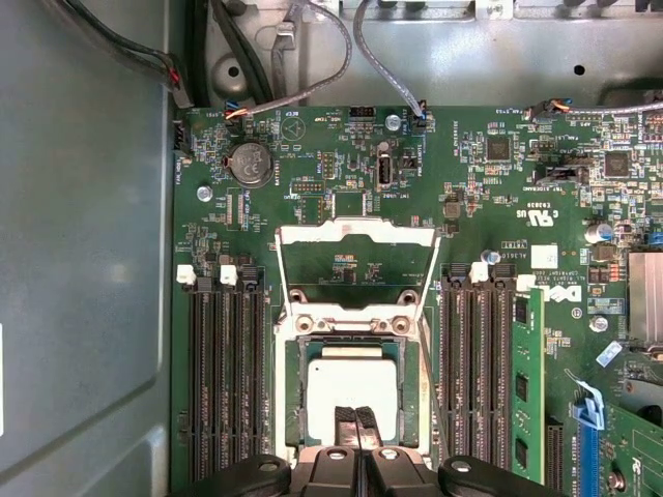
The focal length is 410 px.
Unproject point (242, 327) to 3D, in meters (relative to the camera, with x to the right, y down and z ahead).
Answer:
(-0.044, 0.037, 0.202)

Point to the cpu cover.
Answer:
[357, 231]

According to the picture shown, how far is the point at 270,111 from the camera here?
0.207 m

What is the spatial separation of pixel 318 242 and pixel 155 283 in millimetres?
81

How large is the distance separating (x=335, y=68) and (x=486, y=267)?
132 mm

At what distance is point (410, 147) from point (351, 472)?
0.503 feet

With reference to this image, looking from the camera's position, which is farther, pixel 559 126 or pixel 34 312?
pixel 559 126

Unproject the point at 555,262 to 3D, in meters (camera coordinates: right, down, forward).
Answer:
(0.110, 0.005, 0.200)

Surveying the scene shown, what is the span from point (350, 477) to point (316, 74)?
19.7 cm

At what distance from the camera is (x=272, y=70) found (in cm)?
22.3

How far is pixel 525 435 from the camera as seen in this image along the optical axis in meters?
0.180

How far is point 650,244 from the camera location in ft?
0.644

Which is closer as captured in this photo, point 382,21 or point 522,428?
point 522,428

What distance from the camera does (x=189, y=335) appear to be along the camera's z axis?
0.201 m

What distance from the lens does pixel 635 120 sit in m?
0.200

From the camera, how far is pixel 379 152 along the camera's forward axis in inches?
7.71

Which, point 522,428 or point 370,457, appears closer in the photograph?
point 370,457

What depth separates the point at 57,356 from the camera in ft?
0.418
